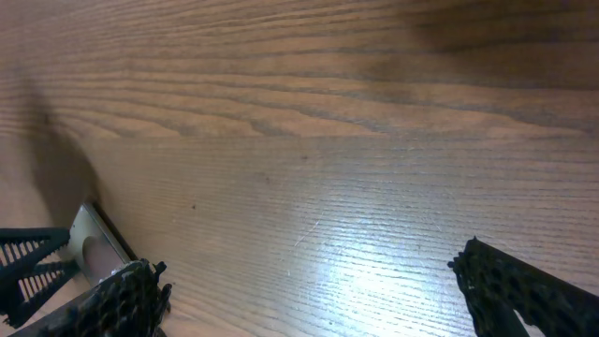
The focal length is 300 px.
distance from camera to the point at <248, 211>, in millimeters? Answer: 259
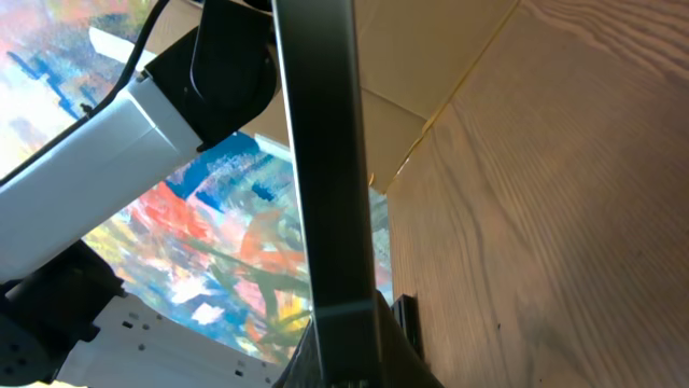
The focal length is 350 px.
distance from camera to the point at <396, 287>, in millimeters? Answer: 602
